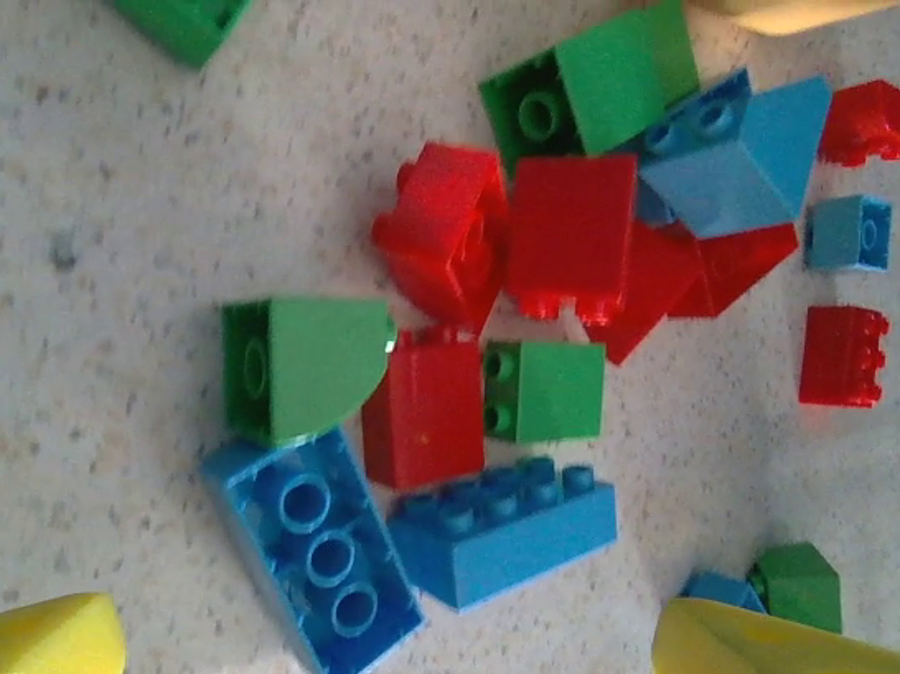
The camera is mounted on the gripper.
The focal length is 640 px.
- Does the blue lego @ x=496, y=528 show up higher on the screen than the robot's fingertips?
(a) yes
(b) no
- a
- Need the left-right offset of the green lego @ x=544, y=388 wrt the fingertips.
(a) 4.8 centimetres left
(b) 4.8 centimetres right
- b
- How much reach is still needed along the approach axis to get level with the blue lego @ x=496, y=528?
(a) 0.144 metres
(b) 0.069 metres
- b
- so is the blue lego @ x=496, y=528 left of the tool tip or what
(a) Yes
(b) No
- b
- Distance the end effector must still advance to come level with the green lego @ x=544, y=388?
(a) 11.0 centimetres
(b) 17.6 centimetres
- a
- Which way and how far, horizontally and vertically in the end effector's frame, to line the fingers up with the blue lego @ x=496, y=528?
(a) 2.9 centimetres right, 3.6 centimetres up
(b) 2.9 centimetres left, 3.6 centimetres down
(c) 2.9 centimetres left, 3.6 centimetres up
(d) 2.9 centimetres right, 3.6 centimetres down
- d
